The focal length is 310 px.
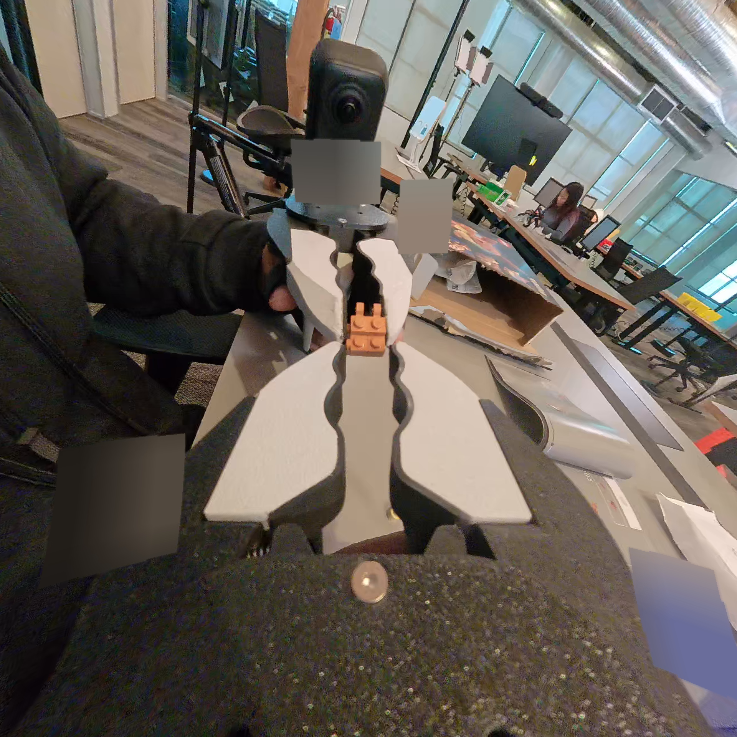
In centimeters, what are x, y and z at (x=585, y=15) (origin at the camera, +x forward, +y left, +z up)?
(433.5, -304.3, 494.8)

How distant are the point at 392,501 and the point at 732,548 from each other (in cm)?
45.8

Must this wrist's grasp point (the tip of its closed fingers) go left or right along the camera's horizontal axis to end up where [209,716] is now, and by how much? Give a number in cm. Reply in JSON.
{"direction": "left", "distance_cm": 1.9}

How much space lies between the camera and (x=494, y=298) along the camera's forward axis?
605 mm

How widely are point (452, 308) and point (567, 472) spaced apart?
0.912ft

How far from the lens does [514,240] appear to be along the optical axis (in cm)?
284.9

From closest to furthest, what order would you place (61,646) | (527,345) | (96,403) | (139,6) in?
1. (61,646)
2. (96,403)
3. (527,345)
4. (139,6)

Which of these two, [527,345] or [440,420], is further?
[527,345]

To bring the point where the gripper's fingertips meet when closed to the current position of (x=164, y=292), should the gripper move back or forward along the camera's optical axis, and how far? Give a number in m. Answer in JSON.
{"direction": "forward", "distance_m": 0.165}

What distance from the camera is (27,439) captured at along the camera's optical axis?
0.138 m

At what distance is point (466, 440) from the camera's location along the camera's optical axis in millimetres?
81

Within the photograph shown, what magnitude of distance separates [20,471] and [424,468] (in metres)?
0.174

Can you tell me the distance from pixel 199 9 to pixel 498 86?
4775mm

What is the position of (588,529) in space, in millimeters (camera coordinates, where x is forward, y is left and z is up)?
(62, -44, -32)

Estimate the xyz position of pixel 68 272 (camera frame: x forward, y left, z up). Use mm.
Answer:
(183, 178, 57)

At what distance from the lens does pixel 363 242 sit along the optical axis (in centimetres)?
19.8

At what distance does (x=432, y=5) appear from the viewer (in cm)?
459.6

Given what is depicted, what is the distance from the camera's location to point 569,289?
2522 millimetres

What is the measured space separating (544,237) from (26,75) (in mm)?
3420

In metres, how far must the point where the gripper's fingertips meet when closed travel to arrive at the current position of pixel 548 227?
3.962

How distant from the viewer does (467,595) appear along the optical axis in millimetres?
48

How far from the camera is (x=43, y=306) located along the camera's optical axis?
16.0cm

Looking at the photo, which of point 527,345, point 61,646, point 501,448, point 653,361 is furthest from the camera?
point 653,361

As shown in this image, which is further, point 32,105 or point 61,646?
point 32,105

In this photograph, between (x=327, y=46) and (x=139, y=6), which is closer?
(x=327, y=46)

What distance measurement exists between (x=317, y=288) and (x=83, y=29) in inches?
132.40

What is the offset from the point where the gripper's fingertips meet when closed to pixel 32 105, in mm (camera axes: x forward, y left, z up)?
(70, 232, 173)
